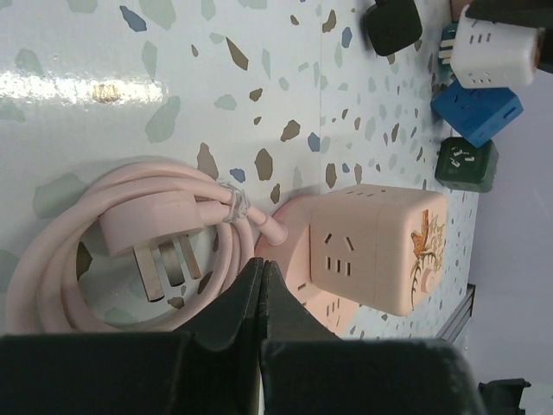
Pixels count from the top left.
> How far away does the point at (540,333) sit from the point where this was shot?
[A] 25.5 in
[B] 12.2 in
[A] 25.5 in
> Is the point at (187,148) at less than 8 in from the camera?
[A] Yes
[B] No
[A] Yes
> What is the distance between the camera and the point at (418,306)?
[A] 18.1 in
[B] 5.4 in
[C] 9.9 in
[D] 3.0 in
[A] 18.1 in
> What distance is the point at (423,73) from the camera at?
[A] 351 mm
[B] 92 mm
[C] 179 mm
[A] 351 mm
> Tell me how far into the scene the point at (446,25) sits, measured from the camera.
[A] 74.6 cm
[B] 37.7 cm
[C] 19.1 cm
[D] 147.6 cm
[B] 37.7 cm
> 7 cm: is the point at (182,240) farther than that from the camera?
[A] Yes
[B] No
[A] Yes
